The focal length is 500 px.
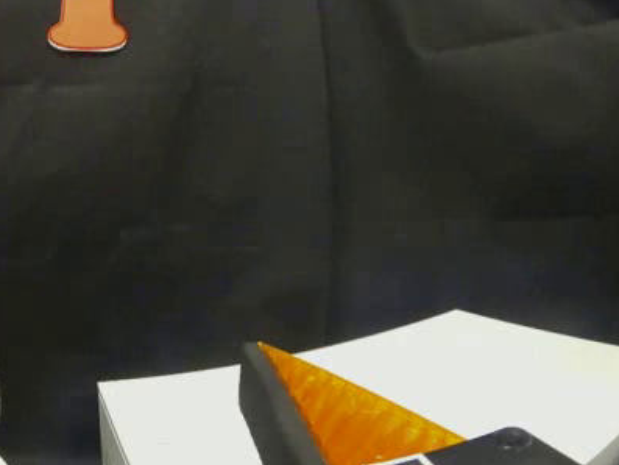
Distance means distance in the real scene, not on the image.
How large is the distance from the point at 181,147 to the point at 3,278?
1.807ft

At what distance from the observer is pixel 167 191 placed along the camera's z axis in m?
1.129

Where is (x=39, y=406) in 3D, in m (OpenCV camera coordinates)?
(-0.643, 0.562, 1.117)

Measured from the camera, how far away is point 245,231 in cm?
123.7

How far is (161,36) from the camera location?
1043 millimetres

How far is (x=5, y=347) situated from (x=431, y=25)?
1.323 metres

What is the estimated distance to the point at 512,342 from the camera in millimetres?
645

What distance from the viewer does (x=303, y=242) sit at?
131.3 centimetres

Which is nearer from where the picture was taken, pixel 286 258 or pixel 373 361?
pixel 373 361

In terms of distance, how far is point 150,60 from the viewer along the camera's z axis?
1044 mm

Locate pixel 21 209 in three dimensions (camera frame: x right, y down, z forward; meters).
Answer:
(-0.631, -0.043, 0.982)

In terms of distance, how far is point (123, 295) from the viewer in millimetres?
1139

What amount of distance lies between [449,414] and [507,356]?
17.7 cm

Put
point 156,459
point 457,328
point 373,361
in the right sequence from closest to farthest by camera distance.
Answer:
point 156,459 < point 373,361 < point 457,328

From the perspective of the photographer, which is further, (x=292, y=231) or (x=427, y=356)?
(x=292, y=231)

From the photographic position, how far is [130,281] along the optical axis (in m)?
1.138

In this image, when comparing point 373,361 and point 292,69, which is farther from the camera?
point 292,69

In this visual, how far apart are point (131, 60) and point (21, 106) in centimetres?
28.5

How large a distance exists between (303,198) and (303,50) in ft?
1.414

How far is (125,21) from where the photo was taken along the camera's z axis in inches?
39.32

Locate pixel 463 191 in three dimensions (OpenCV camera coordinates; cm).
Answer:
(34.0, -8.4, 105.1)

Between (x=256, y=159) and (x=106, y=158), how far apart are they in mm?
362

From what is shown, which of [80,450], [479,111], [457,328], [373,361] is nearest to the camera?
[373,361]
